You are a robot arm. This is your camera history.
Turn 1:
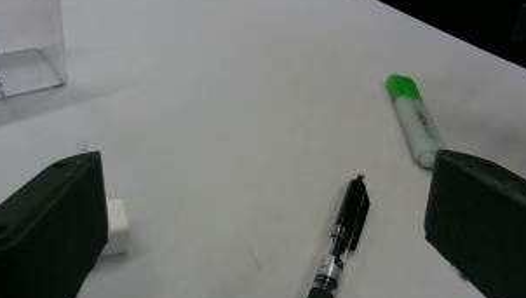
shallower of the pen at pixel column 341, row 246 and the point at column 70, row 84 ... The pen at pixel column 341, row 246
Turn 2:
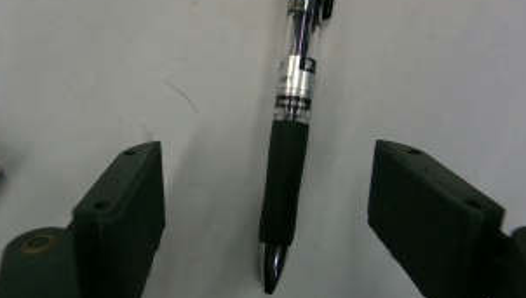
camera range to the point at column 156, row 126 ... 0.123 meters
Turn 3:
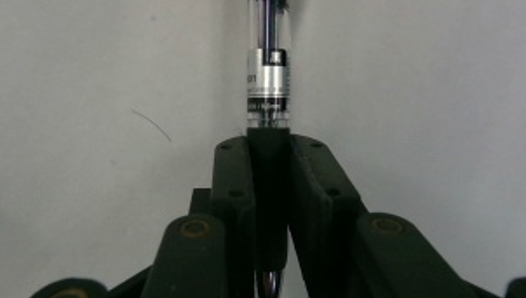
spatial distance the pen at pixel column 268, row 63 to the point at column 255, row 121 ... 0.014 meters
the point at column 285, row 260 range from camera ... 0.096 meters
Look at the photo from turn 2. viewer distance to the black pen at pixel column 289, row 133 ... 0.119 meters
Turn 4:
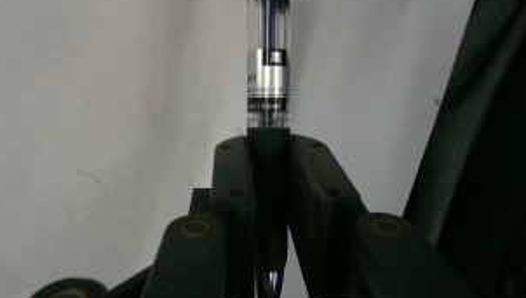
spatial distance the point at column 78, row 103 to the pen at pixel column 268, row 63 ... 0.099 meters
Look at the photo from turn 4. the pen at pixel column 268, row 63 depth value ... 0.086 meters
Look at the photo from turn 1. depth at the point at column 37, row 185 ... 0.071 meters
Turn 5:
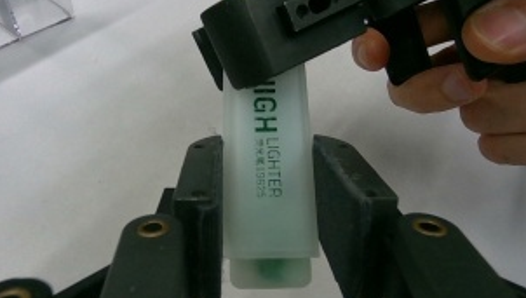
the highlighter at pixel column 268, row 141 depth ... 0.088 meters
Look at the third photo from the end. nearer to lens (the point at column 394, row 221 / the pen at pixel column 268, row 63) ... The point at column 394, row 221
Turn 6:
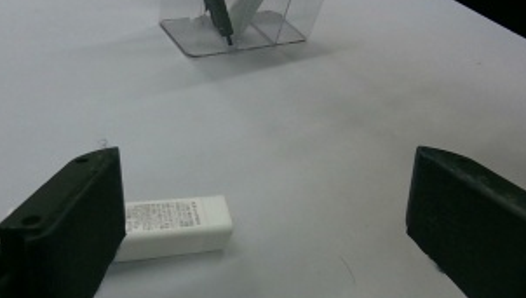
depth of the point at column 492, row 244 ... 0.076 meters
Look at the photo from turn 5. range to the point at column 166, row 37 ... 0.259 meters
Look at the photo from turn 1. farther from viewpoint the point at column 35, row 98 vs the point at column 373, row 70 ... The point at column 373, row 70
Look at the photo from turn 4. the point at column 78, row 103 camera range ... 0.149 meters
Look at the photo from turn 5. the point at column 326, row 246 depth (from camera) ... 0.089 meters
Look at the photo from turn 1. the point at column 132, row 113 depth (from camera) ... 0.253 meters
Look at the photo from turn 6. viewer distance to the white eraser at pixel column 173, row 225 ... 0.156 meters
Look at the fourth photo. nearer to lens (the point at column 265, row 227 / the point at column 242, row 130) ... The point at column 265, row 227
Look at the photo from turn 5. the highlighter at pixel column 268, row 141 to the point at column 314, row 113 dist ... 0.152 meters
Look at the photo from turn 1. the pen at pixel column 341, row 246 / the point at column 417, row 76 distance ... 0.274 meters
